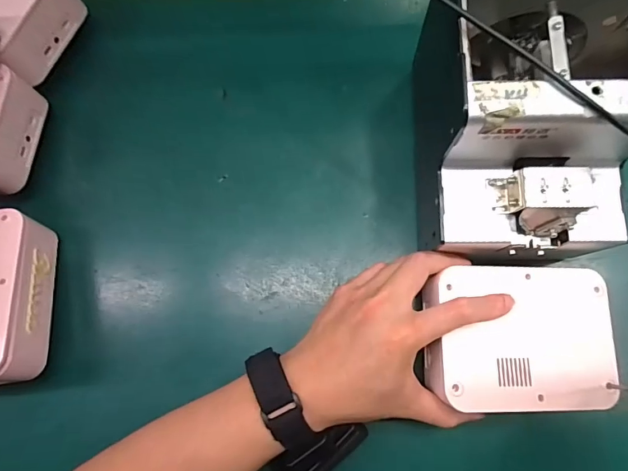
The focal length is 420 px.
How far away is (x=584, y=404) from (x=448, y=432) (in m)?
0.099

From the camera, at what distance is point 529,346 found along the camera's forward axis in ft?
0.921

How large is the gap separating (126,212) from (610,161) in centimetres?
38.3

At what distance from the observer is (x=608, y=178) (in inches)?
10.78

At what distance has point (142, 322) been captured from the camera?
1.159 ft

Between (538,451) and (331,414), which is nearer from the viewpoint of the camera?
(331,414)

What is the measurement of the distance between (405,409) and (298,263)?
14.6 centimetres

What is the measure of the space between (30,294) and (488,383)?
33.7 cm

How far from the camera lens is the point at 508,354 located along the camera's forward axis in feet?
0.915

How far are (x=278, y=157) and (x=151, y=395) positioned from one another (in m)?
0.227

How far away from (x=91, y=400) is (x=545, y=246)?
0.366 metres

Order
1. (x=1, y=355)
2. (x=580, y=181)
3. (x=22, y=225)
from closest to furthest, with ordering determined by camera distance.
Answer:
(x=580, y=181), (x=1, y=355), (x=22, y=225)

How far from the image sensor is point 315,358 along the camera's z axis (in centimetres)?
28.4

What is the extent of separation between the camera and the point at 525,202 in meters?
0.253

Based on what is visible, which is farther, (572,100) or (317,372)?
(317,372)

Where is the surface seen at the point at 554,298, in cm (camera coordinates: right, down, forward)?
(17.3, 4.5, 29.0)

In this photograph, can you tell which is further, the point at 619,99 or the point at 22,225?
the point at 22,225

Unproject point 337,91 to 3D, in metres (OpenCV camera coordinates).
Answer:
(0.023, -0.134, 0.391)

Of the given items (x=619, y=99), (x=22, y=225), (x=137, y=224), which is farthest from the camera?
(x=137, y=224)

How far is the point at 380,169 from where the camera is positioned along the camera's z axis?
1.210 feet

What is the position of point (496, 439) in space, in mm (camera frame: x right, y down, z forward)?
(144, 161, 317)

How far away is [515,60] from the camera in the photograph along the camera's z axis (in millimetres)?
300

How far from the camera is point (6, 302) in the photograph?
307 millimetres
